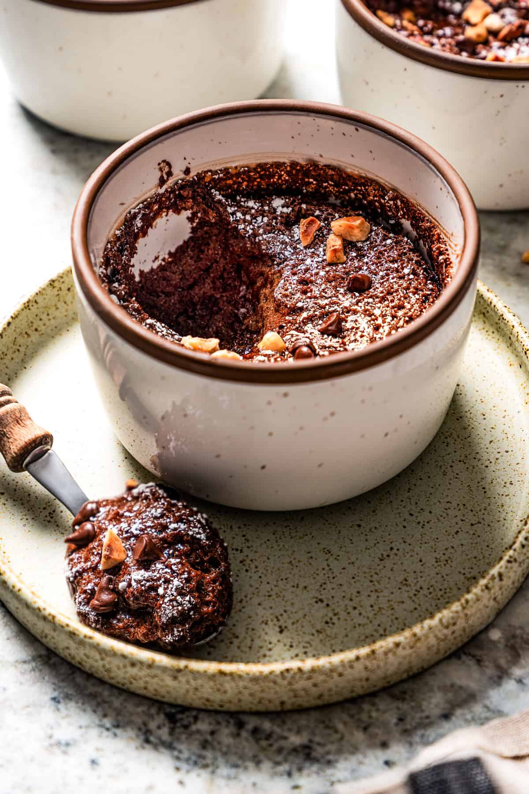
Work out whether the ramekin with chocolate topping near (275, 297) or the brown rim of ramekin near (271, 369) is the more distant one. the ramekin with chocolate topping
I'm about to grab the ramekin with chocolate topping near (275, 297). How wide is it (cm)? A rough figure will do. 10 cm
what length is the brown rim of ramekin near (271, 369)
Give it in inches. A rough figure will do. 4 in
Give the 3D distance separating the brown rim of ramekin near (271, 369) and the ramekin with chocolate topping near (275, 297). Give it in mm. 58 mm
